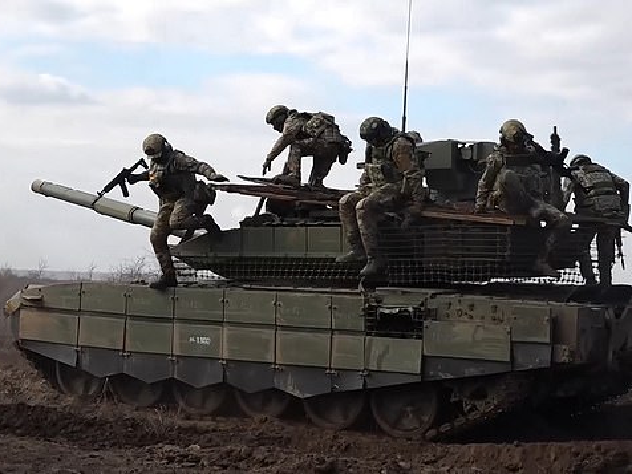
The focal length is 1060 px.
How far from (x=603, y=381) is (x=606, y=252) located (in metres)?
1.67

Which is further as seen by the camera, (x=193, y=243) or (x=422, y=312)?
(x=193, y=243)

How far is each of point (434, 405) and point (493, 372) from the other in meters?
0.96

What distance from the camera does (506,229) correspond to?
1155 cm

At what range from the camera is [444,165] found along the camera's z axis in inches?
521

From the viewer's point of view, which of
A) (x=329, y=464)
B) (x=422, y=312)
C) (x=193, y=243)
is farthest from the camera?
(x=193, y=243)

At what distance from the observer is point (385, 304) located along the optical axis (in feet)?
38.2

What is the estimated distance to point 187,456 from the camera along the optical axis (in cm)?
1007

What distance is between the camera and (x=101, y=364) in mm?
13677

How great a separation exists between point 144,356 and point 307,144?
3.43m

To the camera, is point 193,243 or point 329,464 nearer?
point 329,464

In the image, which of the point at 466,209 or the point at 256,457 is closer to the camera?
the point at 256,457

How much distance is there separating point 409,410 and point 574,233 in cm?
284

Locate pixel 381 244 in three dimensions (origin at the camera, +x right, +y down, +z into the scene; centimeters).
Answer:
(74, 9, 1207)

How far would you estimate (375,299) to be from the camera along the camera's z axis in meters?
11.7

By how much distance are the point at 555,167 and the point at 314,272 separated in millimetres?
3145

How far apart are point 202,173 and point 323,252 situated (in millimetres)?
1848

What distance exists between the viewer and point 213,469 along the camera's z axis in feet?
31.6

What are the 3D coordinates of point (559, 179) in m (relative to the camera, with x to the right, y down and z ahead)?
(3.08, -0.72, 13.57)

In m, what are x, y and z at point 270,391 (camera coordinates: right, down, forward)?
(-0.55, 1.86, 12.81)

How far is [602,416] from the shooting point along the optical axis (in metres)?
13.9

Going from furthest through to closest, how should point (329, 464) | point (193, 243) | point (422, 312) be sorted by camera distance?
1. point (193, 243)
2. point (422, 312)
3. point (329, 464)

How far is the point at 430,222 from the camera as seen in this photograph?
39.3ft
